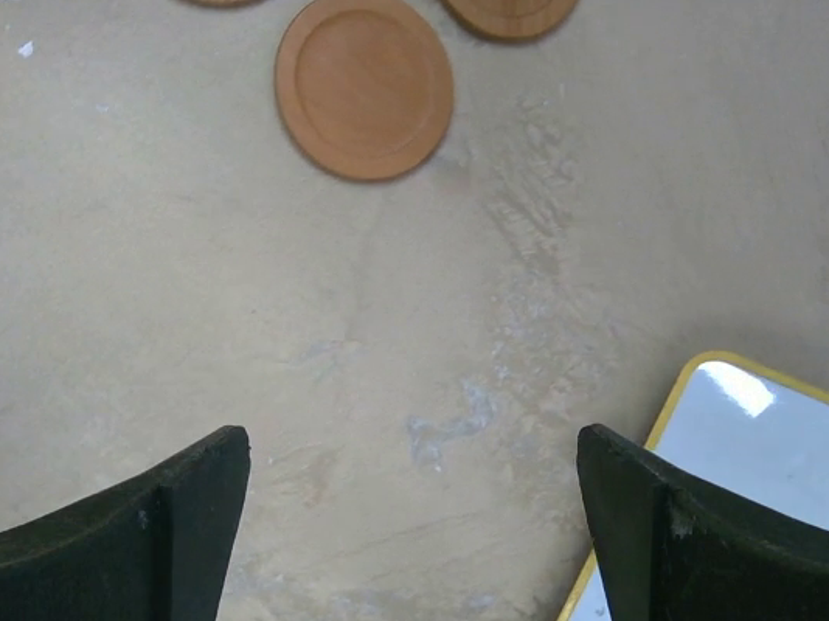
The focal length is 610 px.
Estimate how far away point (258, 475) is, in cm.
33.1
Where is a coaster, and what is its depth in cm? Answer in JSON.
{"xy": [364, 72], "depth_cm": 30.2}
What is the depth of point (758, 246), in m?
0.382
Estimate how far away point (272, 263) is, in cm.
31.3
